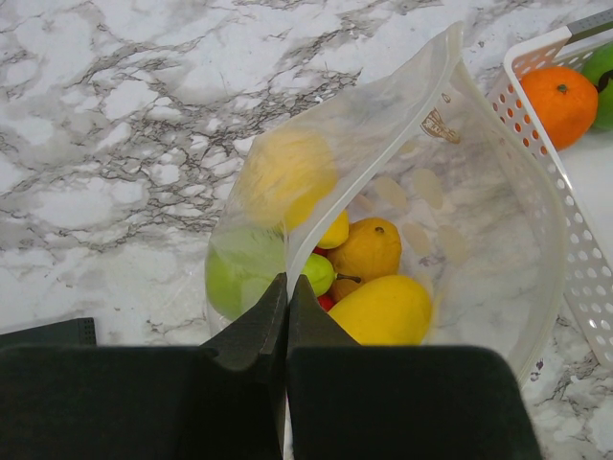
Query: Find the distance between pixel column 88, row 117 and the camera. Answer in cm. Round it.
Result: 39 cm
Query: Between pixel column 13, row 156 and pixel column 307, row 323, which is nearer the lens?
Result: pixel column 307, row 323
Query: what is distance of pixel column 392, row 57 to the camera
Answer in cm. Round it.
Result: 40 cm
